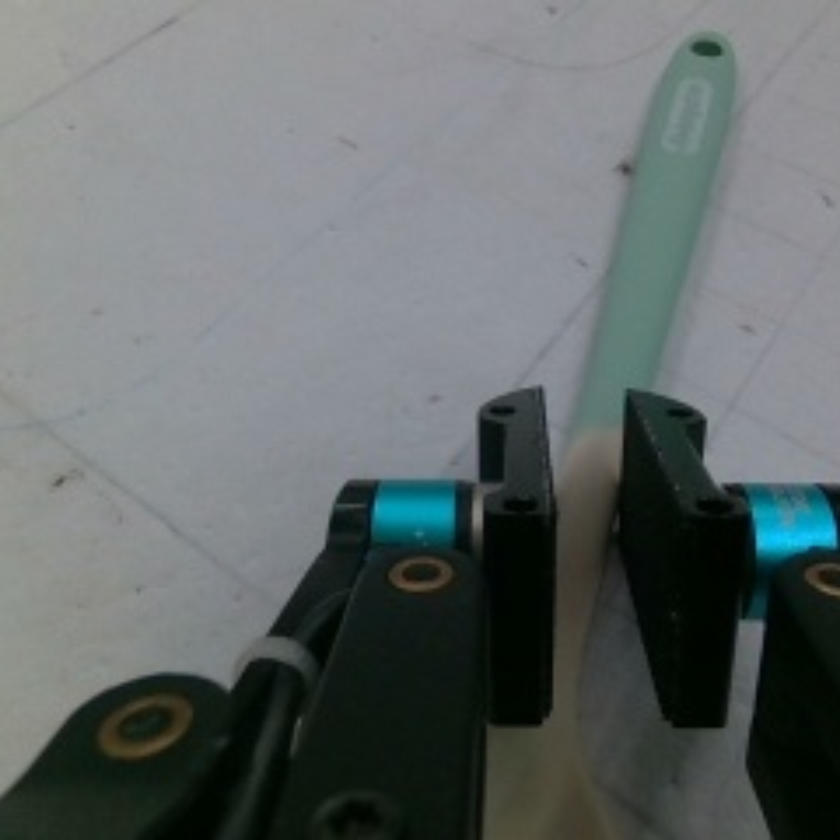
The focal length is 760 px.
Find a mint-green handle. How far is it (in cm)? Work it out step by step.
Position in the image: (684, 134)
Edges: (620, 228), (691, 248)
Apparent size = sqrt((691 - 620)**2 + (248 - 228)**2) = 74 px
Real size ~ 1.4 cm
Depth = focal length * real size / apparent size = 760 * 1.4 / 74 = 14.4 cm
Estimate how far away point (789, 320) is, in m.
0.133
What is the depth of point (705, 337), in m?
0.131
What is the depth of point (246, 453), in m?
0.118
